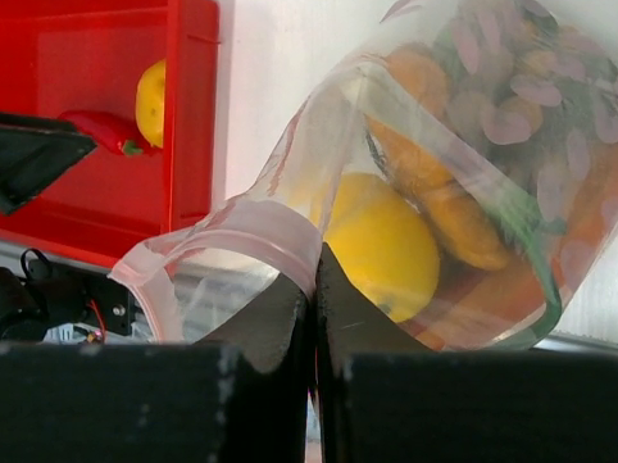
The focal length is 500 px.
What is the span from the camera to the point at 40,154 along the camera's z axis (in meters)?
0.36

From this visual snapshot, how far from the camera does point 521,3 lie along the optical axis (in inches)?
13.84

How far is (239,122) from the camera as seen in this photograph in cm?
51.1

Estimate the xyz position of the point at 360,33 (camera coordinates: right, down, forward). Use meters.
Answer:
(0.044, -0.183, 0.446)

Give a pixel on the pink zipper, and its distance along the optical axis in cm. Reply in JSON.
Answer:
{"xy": [241, 245], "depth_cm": 12.6}

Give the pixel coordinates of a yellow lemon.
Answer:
(378, 245)

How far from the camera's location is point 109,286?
1.996 ft

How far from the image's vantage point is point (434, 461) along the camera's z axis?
0.113ft

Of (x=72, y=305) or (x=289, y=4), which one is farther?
(x=72, y=305)

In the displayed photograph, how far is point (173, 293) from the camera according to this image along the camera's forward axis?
15.2cm

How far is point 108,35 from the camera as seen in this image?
525mm

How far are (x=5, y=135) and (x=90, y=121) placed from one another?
178 millimetres

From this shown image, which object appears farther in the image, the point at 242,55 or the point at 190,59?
the point at 242,55

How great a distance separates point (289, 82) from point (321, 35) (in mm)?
55

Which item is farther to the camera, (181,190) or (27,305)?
(27,305)

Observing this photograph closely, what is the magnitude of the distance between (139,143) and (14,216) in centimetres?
21.1

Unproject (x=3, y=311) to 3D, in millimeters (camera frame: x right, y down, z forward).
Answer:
(-326, 84, 519)

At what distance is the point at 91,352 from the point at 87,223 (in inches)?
23.32

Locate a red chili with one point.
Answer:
(103, 131)

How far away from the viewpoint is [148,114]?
17.70 inches
